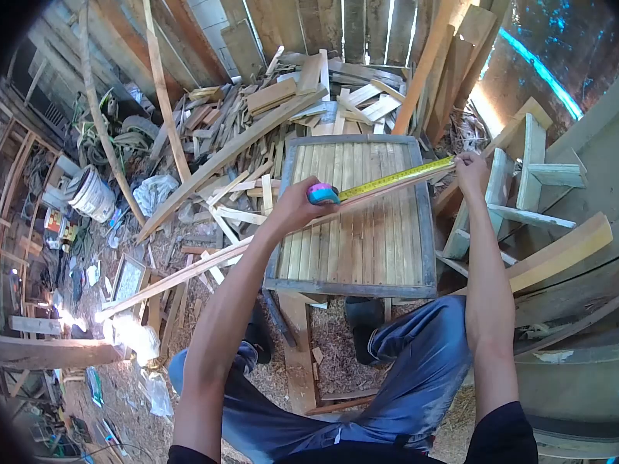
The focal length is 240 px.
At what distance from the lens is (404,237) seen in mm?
455

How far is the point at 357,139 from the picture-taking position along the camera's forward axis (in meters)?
0.569

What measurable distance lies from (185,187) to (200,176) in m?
0.106

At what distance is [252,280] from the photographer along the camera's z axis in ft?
1.053

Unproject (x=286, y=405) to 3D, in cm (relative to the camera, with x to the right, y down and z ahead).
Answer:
(-9.8, 61.9, 68.4)

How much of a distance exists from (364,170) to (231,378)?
0.539 meters

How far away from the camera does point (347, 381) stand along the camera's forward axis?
0.664m

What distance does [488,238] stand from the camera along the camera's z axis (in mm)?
293

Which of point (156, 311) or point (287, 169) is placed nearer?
point (287, 169)

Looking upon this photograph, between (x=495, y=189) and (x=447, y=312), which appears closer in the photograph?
(x=447, y=312)

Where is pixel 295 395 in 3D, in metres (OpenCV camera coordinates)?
(-0.059, 0.564, 0.681)

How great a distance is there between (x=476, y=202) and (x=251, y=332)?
2.364 feet

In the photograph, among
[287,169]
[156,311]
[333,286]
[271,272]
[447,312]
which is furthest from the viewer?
[156,311]

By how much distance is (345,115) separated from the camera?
2.828 feet

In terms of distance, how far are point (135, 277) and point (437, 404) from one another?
998 millimetres

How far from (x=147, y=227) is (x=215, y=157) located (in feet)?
1.849

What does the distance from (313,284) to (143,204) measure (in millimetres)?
1282

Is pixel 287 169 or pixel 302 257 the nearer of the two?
pixel 302 257

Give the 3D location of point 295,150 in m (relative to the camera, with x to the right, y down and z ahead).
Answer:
(-0.038, -0.212, 0.595)

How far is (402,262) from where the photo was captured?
0.436 metres

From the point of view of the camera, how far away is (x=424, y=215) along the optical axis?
0.455 metres

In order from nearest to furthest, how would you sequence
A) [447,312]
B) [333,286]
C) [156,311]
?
[447,312]
[333,286]
[156,311]

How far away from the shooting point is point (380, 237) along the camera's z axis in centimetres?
46.6
